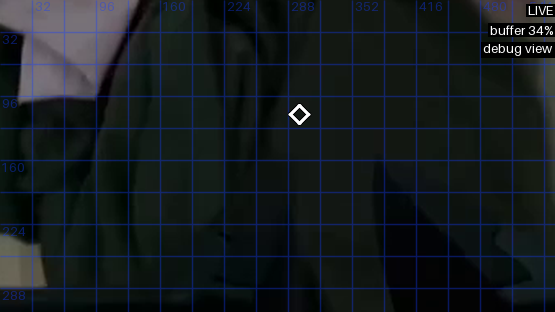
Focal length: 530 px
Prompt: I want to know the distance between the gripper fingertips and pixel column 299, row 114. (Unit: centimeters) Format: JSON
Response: {"result_cm": 15.5}

